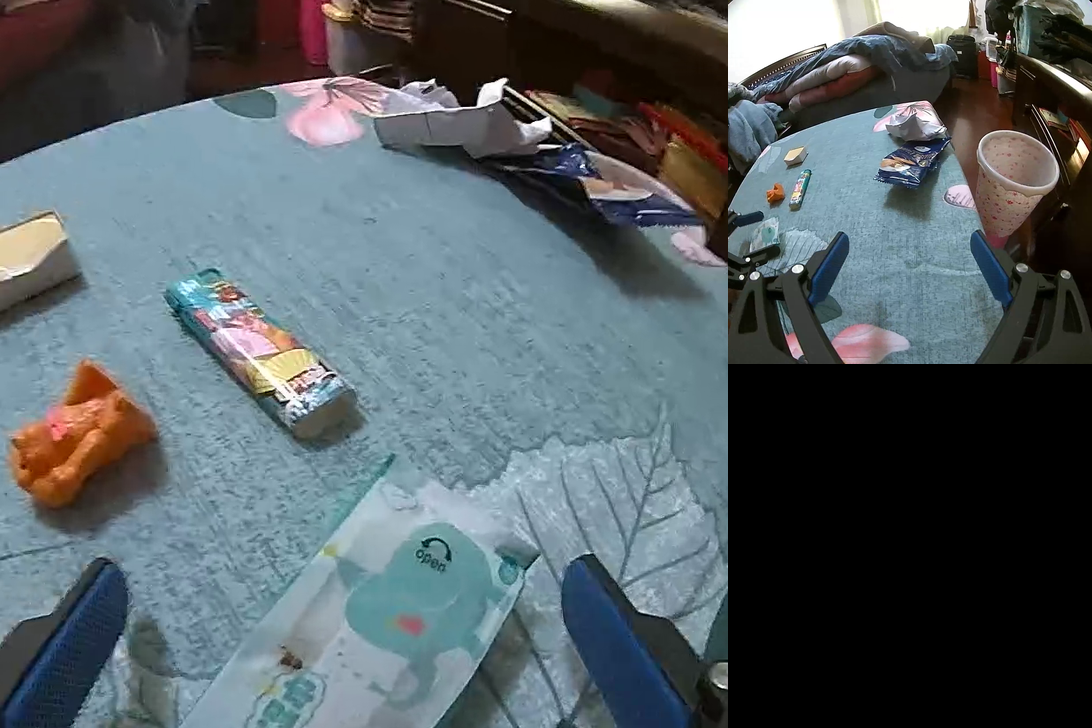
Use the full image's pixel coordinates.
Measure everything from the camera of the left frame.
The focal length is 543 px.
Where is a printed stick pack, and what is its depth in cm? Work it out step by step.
Location: (257, 354)
Edges: (235, 379), (279, 327)
Size in pixels = sqrt((279 - 235)^2 + (379 - 327)^2) = 68 px
Real size ≈ 2.1 cm
Depth = focal length * real size / size in pixels = 543 * 2.1 / 68 = 16.8 cm
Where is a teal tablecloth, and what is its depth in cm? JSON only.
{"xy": [526, 348], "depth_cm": 18.3}
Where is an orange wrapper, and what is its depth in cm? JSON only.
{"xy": [81, 449], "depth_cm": 12.8}
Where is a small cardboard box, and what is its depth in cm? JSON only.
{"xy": [15, 266], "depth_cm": 17.9}
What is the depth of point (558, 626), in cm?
11.9
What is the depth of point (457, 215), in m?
0.242
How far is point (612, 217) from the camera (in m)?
0.197
